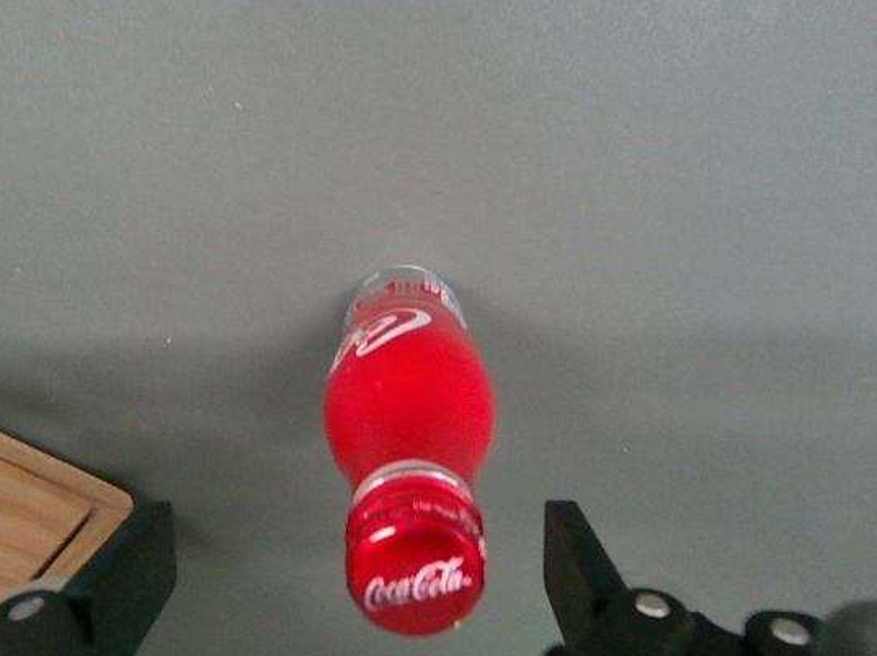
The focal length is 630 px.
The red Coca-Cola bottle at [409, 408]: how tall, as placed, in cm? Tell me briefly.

The red Coca-Cola bottle at [409, 408] stands 18.7 cm high.

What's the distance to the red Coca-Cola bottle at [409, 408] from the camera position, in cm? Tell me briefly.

The distance between the lens and the red Coca-Cola bottle at [409, 408] is 15.5 cm.

